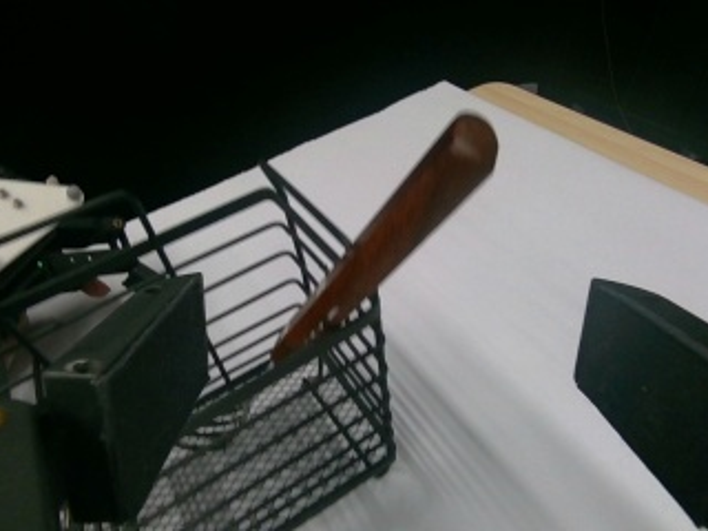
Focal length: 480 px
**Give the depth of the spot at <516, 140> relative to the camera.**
Approximately 42.4 centimetres.

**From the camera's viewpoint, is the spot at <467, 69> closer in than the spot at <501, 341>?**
No.

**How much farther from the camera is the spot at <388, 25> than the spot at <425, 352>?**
Approximately 81.9 centimetres.

